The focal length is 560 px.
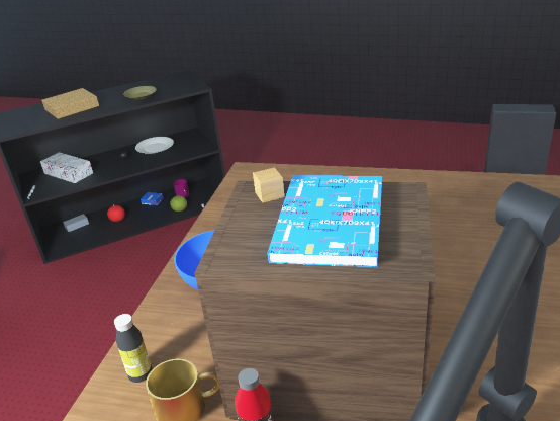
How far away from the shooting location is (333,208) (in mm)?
875

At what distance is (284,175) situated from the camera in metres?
1.675

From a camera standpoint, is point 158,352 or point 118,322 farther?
point 158,352

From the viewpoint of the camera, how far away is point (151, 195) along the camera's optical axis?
2.922 m

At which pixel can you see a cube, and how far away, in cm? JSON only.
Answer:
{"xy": [268, 184], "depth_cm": 92.9}

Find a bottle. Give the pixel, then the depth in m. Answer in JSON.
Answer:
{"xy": [255, 416], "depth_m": 0.832}

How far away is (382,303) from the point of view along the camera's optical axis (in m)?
0.765

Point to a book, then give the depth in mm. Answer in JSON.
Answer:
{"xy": [329, 222], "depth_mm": 845}

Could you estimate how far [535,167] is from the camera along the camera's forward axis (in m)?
2.523

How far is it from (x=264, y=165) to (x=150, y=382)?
2.981ft

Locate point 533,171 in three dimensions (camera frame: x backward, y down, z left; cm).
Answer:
(-253.6, -17.7, -115.1)

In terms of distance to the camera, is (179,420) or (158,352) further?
(158,352)

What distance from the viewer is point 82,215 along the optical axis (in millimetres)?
2807

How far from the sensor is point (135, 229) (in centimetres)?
272.0

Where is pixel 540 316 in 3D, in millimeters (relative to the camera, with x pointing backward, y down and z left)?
(-1096, 208, -513)

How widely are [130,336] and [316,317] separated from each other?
14.97 inches

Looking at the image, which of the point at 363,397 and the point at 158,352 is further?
the point at 158,352

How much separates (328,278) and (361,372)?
7.23 inches

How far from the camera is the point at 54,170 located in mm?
2569

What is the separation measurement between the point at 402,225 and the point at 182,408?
46.8 cm
